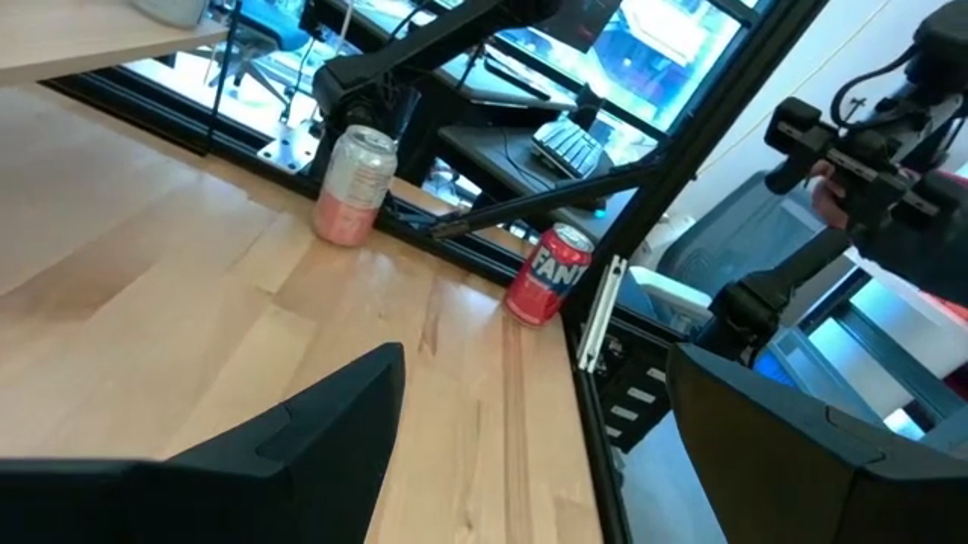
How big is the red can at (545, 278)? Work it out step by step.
True span ~ 12.7 cm
Endpoints: (519, 319), (578, 231)
Span in pixels = sqrt((578 - 519)**2 + (319 - 231)**2) = 106 px
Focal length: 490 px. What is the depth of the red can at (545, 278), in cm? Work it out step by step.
Depth = focal length * true span / span in pixels = 490 * 12.7 / 106 = 58.7 cm
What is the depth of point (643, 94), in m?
3.162
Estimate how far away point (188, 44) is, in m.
0.425
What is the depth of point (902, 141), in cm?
41.3
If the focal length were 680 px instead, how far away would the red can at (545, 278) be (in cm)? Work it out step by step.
Depth = focal length * true span / span in pixels = 680 * 12.7 / 106 = 81.5 cm
